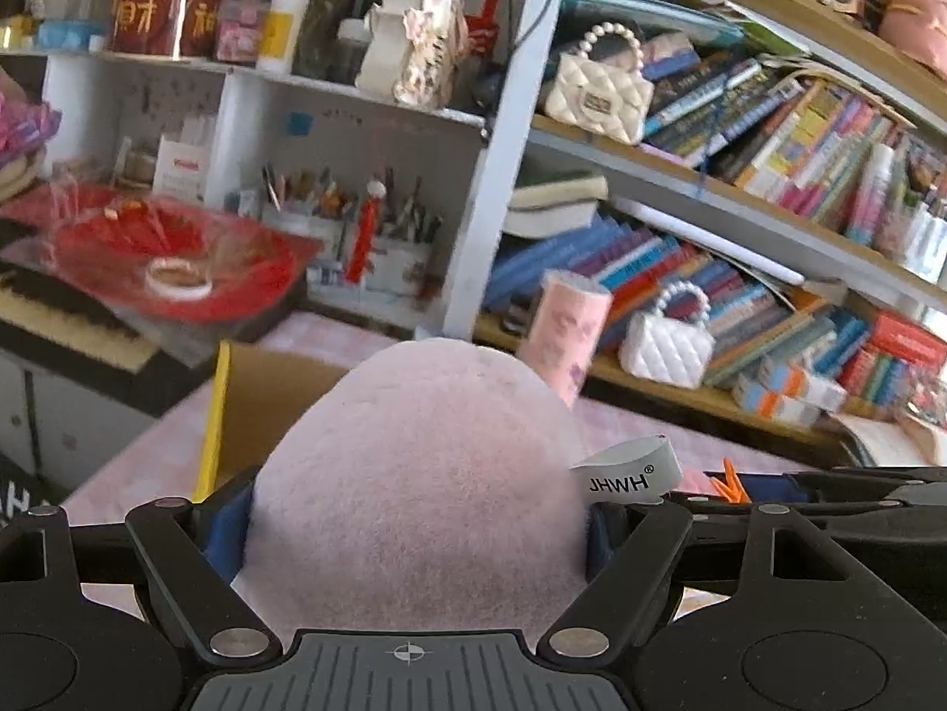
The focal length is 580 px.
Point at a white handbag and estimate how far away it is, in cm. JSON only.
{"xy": [605, 99], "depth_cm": 64.5}
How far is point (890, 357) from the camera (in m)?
0.777
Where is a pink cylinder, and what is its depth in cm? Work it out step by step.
Pixel: (571, 310)
Edges: (530, 325), (596, 347)
Size in pixels = sqrt((596 - 530)^2 + (347 - 325)^2) = 70 px
Real size: about 8.1 cm
Distance from the camera = focal length * real size / size in pixels = 580 * 8.1 / 70 = 67.1 cm
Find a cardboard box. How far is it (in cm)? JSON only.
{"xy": [261, 391], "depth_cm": 41.6}
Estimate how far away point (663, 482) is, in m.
0.103
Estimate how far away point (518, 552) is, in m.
0.105
